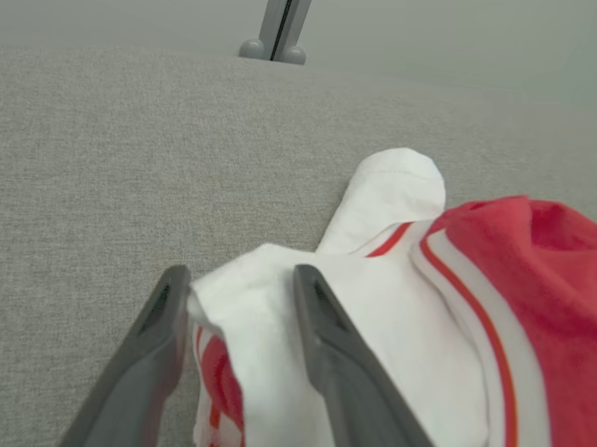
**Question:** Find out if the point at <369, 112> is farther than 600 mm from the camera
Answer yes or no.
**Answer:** no

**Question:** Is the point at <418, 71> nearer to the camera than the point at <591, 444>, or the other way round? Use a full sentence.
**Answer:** Checking the point at <591, 444> against the point at <418, 71>, the one with less depth is the point at <591, 444>.

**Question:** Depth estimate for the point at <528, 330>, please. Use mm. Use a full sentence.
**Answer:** In this image, the depth of the point at <528, 330> is roughly 128 mm.

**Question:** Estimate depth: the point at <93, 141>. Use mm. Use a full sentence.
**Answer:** The camera is separated from the point at <93, 141> by 199 mm.

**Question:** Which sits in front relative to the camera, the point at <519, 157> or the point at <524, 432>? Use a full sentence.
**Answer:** Of the point at <524, 432> and the point at <519, 157>, the one nearer the lens is the point at <524, 432>.

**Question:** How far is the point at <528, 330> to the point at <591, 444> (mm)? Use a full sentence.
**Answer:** The distance separating the point at <528, 330> and the point at <591, 444> is roughly 34 mm.

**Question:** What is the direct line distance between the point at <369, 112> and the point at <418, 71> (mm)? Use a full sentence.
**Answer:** Measured in 3D, the distance from the point at <369, 112> to the point at <418, 71> is 508 mm.

